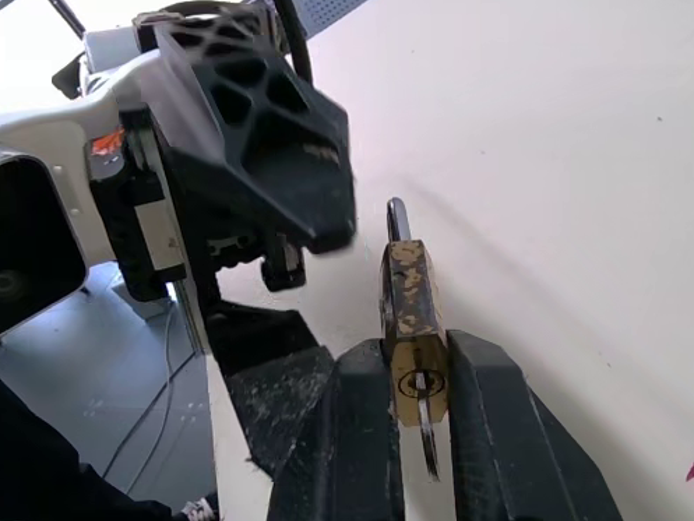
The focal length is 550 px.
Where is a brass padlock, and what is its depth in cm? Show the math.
Pixel: (411, 333)
Opposite edges: (384, 342), (445, 332)
Apparent size = sqrt((445 - 384)^2 + (342 - 332)^2) = 62 px
Actual size ≈ 1.0 cm
Depth = focal length * actual size / apparent size = 550 * 1.0 / 62 = 8.9 cm
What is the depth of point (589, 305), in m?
0.23
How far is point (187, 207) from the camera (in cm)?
14.8
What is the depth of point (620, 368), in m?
0.20
